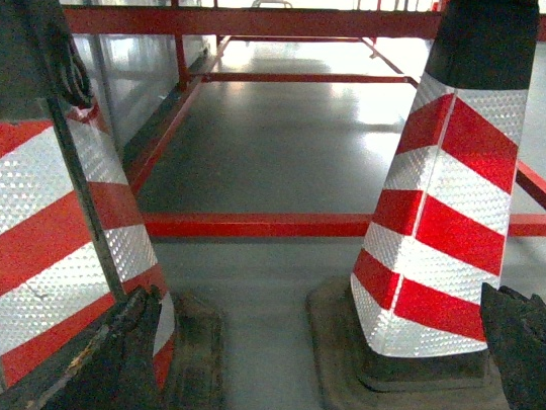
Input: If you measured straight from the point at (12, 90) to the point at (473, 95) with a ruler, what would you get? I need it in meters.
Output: 0.483 meters
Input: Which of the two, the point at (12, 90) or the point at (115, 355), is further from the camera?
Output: the point at (12, 90)
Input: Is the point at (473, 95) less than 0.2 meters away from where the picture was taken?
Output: no
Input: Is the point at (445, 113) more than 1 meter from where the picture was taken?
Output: no
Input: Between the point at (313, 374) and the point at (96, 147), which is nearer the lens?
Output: the point at (96, 147)
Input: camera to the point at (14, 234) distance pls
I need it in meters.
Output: 0.432 meters
